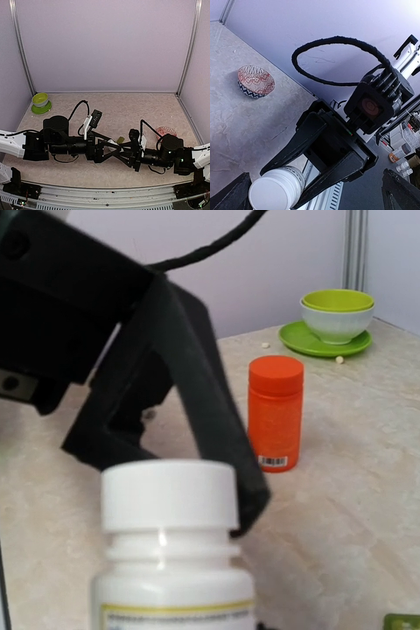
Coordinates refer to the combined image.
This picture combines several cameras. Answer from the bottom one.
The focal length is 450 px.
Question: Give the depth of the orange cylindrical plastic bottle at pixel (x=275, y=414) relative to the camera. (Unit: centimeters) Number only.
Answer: 40.4

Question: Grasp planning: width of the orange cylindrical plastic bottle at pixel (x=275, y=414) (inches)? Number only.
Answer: 2.0

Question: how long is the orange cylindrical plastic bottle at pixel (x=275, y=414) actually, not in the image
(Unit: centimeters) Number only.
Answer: 11.6

